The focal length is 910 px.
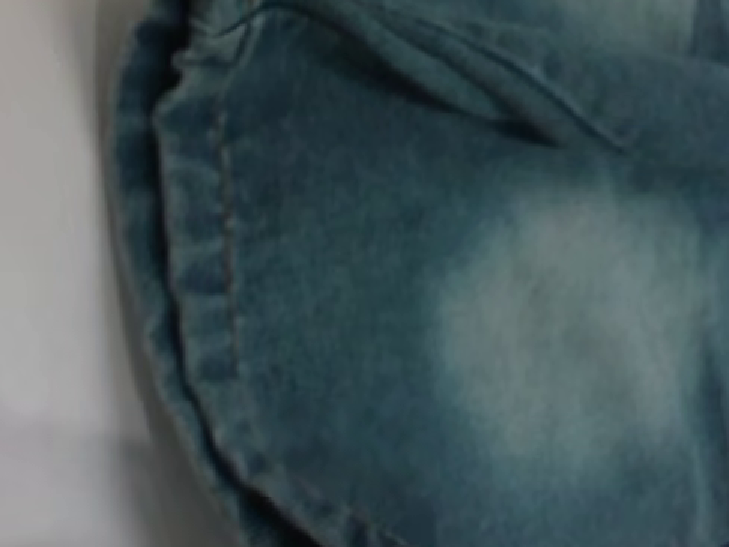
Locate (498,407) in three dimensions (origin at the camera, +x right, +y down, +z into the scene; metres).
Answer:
(0.037, 0.037, 0.256)

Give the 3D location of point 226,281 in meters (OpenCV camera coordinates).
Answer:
(-0.028, 0.002, 0.182)

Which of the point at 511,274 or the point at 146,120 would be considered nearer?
the point at 146,120

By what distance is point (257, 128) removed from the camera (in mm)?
189

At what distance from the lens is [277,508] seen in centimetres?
18.9

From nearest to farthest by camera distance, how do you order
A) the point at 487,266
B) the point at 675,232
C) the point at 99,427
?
the point at 99,427
the point at 487,266
the point at 675,232

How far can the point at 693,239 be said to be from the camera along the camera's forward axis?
356mm

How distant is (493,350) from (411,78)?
0.082 metres

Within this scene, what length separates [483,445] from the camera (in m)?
0.249

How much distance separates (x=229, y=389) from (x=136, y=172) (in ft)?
0.154

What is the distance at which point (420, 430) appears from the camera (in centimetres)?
22.9

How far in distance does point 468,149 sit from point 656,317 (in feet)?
0.403

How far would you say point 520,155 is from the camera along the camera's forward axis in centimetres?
26.7

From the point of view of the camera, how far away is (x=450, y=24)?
0.713 ft

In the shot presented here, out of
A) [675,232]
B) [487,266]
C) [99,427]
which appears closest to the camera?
[99,427]

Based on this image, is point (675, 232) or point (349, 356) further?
point (675, 232)

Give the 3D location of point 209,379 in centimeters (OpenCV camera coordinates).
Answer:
(-3.0, 2.1, 17.9)

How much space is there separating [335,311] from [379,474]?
4.1 centimetres

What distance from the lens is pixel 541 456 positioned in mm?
272

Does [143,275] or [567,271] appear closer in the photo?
[143,275]

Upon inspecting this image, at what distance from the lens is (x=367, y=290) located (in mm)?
215

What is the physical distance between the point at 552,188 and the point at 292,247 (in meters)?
0.111
